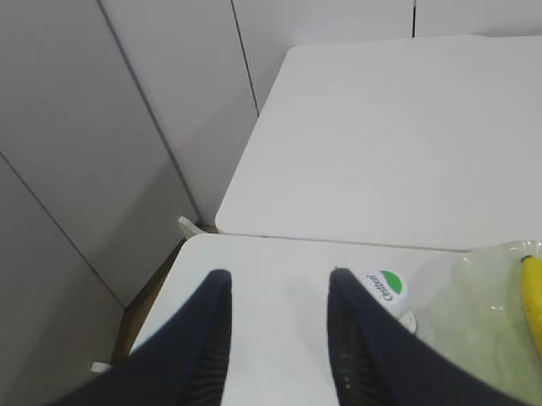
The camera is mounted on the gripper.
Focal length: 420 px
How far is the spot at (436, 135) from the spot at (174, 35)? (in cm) Looks like 71.4 cm.
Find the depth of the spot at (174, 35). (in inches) 41.9 in from the camera.
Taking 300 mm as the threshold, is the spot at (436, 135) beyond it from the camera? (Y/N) Y.
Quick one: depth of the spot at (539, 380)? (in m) About 0.385 m.
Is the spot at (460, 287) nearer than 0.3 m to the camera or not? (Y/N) N.
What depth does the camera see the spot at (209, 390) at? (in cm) 8.7 cm.
